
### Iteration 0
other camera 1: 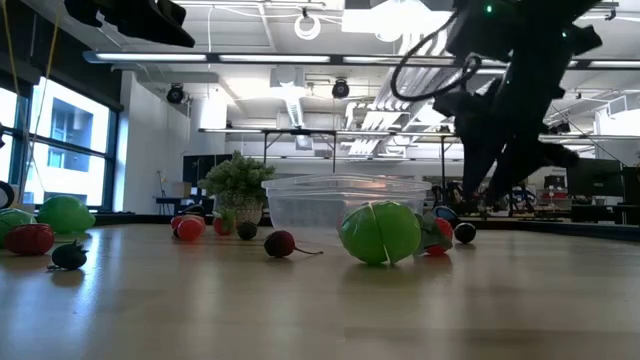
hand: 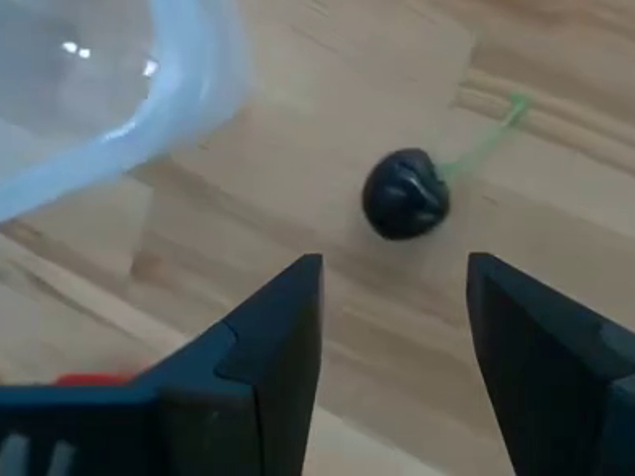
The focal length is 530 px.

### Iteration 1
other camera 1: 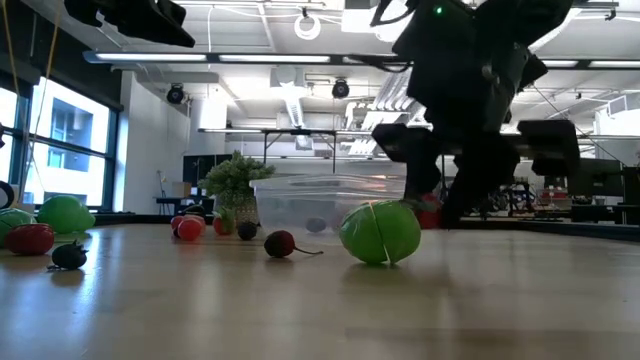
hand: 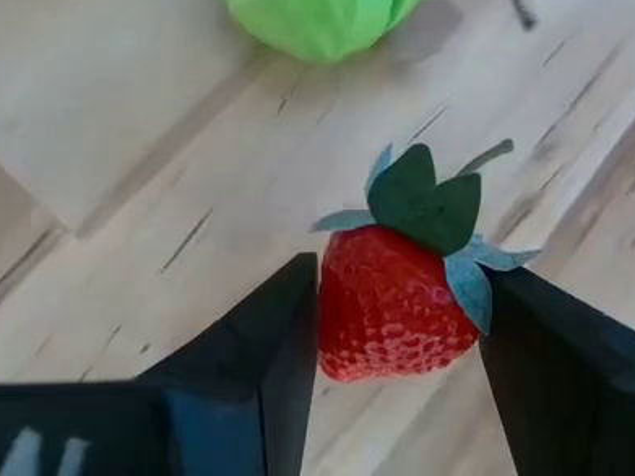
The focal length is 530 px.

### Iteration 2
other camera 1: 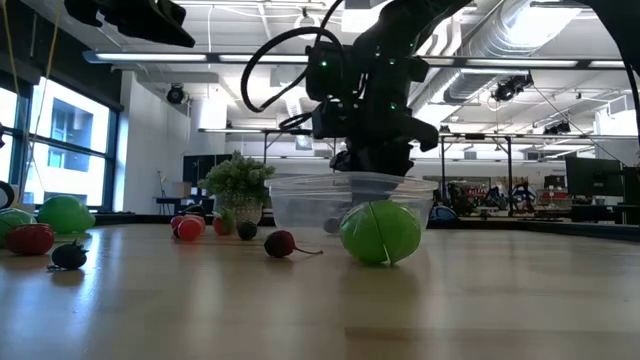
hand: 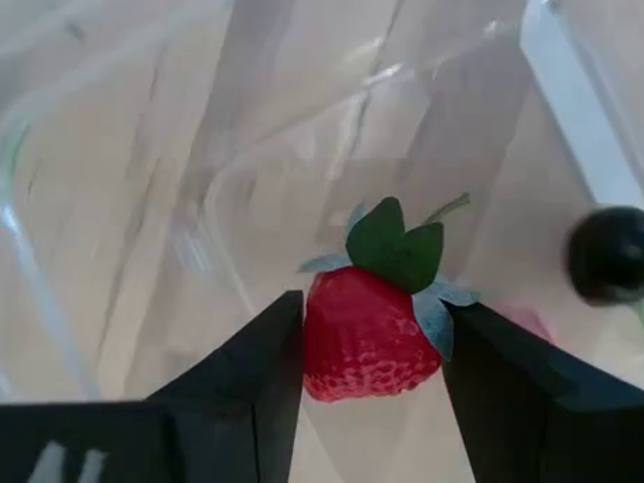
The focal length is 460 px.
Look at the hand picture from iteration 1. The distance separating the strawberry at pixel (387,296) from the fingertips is 0.6 inches.
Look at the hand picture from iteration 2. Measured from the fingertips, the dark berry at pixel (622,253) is 2.7 inches away.
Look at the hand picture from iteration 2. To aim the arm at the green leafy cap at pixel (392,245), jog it 0.1 inches to the right and 0.7 inches up.
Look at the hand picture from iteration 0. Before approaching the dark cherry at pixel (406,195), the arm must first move 0.2 inches to the right and 0.1 inches up.
